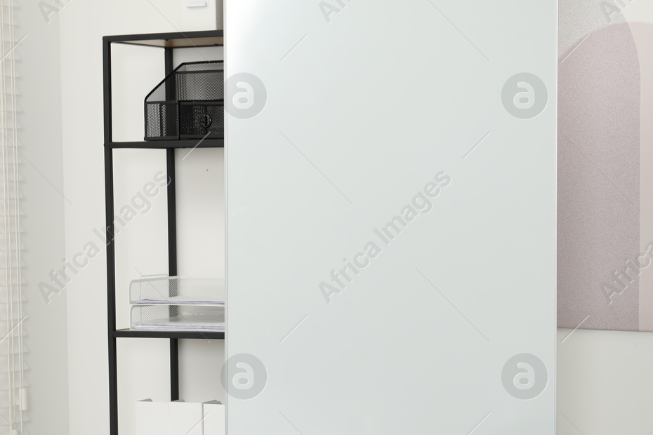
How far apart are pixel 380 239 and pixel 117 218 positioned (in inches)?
48.6

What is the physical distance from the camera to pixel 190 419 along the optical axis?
3063 mm

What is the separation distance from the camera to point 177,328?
3.03 m

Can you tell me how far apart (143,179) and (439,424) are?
1459 mm

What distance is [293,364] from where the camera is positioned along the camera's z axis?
2698 mm

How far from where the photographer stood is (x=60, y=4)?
3568mm

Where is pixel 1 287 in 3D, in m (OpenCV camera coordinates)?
(-1.12, 0.24, 3.37)

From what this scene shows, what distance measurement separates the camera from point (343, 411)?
2.68 metres

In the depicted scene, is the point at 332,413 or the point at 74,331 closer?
the point at 332,413

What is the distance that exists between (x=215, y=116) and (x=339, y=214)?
0.62 m

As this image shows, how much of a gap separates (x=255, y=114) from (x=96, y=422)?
151 centimetres

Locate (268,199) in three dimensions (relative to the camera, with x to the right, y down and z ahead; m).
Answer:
(-0.16, -0.05, 2.71)

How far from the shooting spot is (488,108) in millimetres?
2639

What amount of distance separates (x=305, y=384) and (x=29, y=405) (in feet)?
4.22

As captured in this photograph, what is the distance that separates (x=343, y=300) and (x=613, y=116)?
1.01 metres

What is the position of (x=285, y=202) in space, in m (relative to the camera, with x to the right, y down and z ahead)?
(-0.11, -0.04, 2.71)

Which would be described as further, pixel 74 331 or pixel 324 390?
pixel 74 331

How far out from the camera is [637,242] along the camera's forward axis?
2859 mm

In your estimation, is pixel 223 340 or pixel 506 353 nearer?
pixel 506 353

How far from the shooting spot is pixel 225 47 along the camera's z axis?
2700 mm

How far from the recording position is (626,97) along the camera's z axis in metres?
2.86
